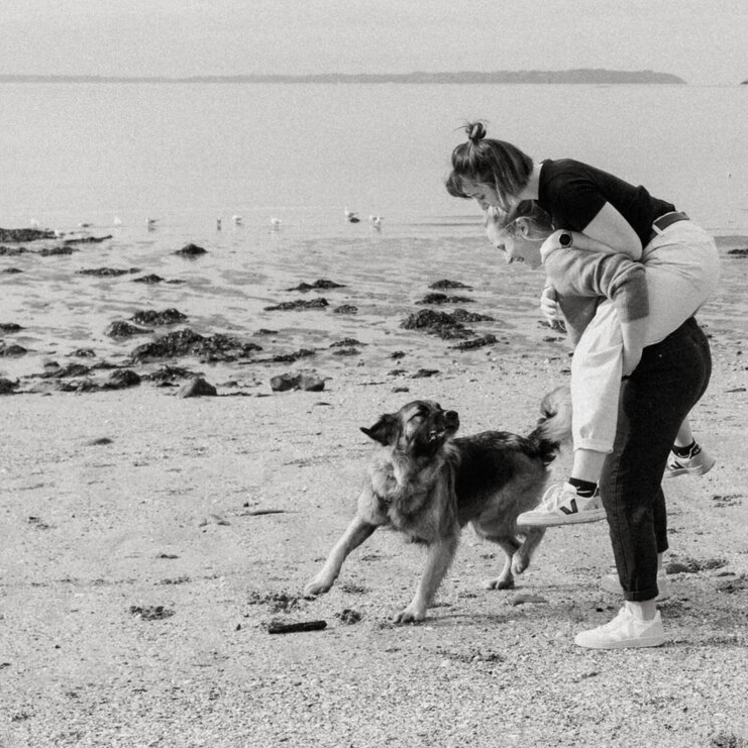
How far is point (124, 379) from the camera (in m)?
10.828
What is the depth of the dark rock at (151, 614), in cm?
502.7
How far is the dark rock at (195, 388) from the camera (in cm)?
1007.8
